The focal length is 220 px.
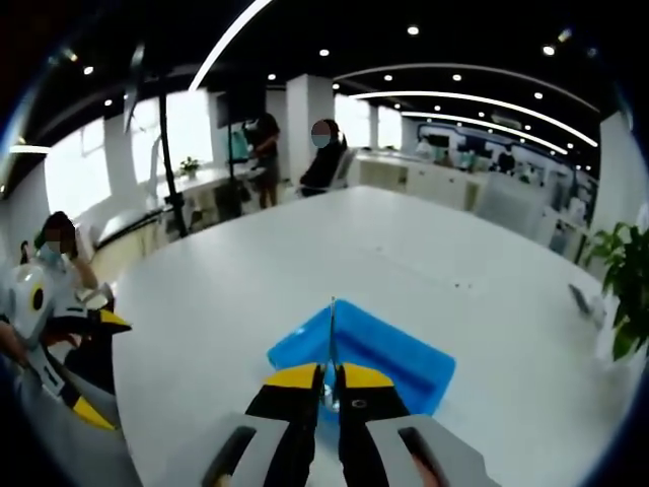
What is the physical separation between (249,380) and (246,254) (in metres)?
0.329

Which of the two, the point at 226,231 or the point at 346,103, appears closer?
the point at 226,231

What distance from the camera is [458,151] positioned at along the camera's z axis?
12.751ft

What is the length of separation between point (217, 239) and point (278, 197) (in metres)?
2.087

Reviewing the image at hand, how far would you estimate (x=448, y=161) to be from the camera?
3897 mm

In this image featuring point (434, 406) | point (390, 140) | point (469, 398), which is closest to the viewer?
point (434, 406)

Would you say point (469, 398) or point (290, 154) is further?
point (290, 154)

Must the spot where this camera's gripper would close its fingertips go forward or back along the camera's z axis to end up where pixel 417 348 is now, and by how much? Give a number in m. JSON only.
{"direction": "forward", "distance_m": 0.089}

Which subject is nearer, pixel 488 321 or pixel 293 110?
pixel 488 321

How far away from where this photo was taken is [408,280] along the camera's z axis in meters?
0.396

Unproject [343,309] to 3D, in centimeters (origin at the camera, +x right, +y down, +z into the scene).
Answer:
(2.1, 6.7, 27.5)

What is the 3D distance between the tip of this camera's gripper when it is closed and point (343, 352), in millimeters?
151

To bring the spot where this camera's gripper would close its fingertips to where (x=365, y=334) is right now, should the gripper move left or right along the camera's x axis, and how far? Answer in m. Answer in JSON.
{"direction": "right", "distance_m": 0.045}

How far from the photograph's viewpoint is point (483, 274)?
403 millimetres

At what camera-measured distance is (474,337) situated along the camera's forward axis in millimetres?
265

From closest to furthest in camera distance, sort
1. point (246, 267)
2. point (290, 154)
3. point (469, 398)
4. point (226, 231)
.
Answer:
point (469, 398) → point (246, 267) → point (226, 231) → point (290, 154)

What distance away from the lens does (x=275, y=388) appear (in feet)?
0.241

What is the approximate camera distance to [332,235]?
0.565m

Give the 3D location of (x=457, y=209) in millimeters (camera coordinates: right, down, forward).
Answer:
(1448, -546, 2034)

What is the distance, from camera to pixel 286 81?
2774mm

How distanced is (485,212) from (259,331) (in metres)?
1.419

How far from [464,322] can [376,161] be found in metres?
3.019

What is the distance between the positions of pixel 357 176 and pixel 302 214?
2.590m

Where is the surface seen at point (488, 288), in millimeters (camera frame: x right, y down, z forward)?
(340, 63, 360)

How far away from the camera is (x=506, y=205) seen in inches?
38.63

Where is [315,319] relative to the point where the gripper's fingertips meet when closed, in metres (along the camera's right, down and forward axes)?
(-0.018, 0.011, 0.127)

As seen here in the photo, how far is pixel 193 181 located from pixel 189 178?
465 mm
